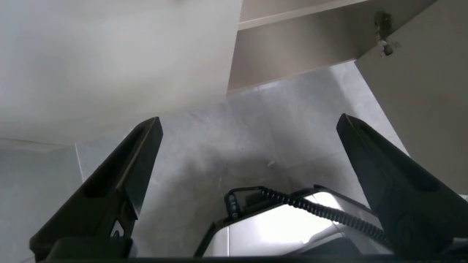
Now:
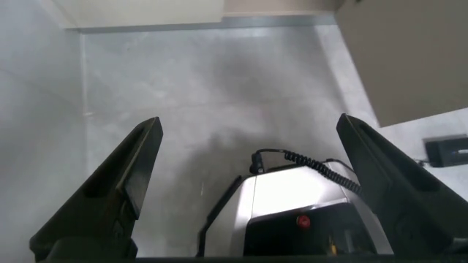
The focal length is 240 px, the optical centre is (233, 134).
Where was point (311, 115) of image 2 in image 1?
[301, 152]
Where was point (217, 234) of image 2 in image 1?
out of view
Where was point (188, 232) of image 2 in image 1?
out of view
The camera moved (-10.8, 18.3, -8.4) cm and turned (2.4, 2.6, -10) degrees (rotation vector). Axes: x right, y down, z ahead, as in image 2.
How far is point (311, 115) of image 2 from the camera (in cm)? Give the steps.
Same point in image 1: (301, 152)
Lens distortion: small
Corrected for the turn = (301, 152) rotated by (-2.4, -2.6, 10) degrees = (285, 172)
Shift in y = 172 - 115 = 57 px
Pixels from centre = 172 - 134 = 38 px
Depth = (focal length × move down - pixels from centre × move ahead) / shift = (240 × 18.3 - 38 × (-8.4)) / 57 = (4392 - (-319.2)) / 57 = 4711.2 / 57 = 82.7 cm
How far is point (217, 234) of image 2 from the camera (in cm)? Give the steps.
Same point in image 1: out of view, so can't triangulate
Depth by eye ≈ 52.1 cm
